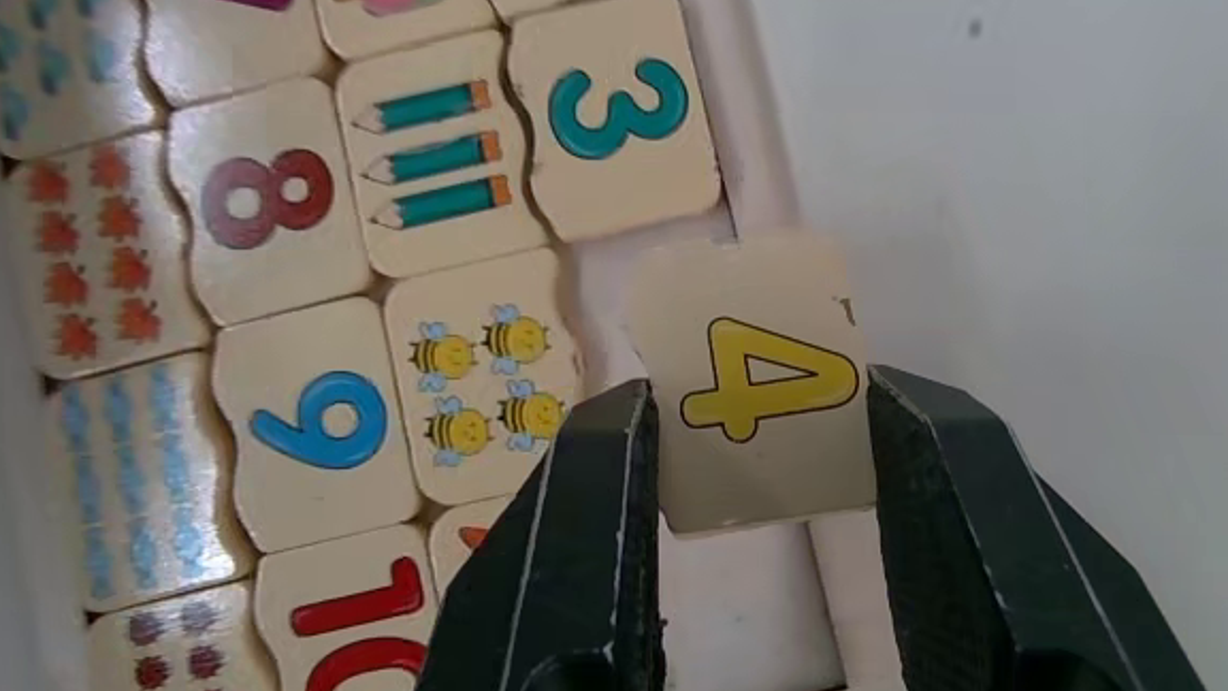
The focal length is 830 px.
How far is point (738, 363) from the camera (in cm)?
9.7
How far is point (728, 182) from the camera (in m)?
0.125
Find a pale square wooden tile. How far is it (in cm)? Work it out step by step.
Location: (101, 229)
Edge pixels: (77, 149), (126, 363)
Span in the image = √((126 − 77)² + (363 − 149)²) = 220 px
Real span ≈ 3.5 cm
Depth = focal length × real span ÷ span in the image = 830 × 3.5 ÷ 220 = 13.2 cm
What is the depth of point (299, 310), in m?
0.126
